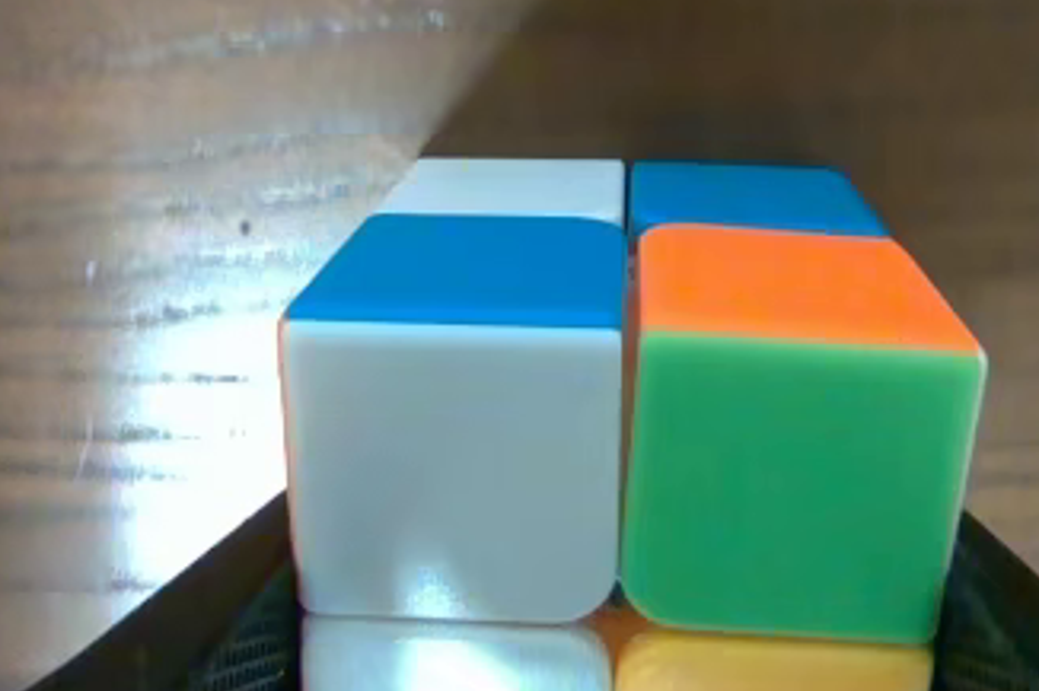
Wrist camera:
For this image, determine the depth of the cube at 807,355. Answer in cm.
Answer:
7 cm
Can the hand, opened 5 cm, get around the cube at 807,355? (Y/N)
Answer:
Y
